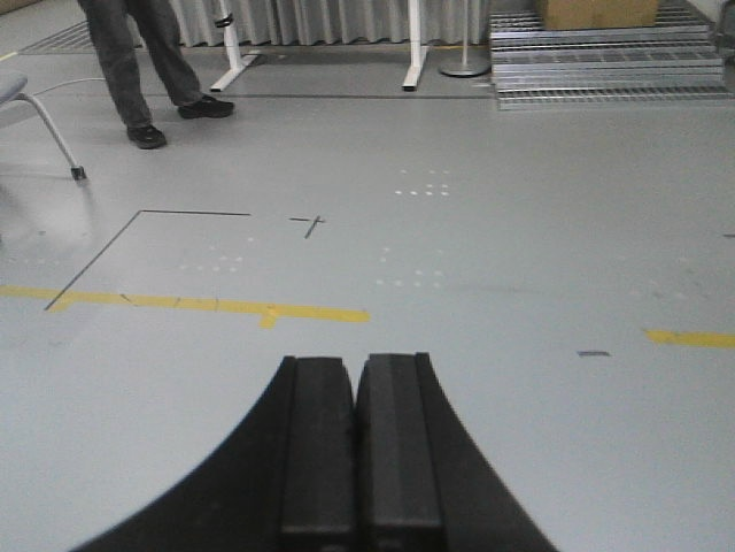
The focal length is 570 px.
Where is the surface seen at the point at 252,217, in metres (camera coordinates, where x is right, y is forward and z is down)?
(-0.348, 1.945, -0.112)

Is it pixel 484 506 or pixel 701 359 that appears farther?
pixel 701 359

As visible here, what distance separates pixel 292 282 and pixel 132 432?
58.0 cm

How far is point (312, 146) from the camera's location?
7.834 ft

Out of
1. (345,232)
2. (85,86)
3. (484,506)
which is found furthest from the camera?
(85,86)

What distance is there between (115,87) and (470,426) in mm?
2011

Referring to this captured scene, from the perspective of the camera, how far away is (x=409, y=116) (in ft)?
8.421

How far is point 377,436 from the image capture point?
12.1 cm

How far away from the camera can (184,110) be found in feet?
8.924

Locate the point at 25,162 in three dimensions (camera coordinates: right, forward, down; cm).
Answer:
(-142.3, 248.5, -38.2)

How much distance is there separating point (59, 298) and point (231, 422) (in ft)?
2.486

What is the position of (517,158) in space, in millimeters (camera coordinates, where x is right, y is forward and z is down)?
(618, 2146, -349)

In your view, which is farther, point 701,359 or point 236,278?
point 236,278

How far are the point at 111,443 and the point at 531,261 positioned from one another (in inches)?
45.55

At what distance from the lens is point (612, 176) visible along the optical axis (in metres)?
1.971

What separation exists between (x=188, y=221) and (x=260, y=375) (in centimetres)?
81.1

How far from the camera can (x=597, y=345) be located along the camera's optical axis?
1.330 metres

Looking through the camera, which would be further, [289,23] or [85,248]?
[289,23]

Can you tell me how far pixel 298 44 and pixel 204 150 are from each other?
1.449 metres

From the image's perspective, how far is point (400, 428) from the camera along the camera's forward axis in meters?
0.123

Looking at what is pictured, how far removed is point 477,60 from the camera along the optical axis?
121.15 inches

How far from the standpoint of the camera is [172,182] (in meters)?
2.215

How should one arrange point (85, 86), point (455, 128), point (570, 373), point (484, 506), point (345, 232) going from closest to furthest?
1. point (484, 506)
2. point (570, 373)
3. point (345, 232)
4. point (455, 128)
5. point (85, 86)
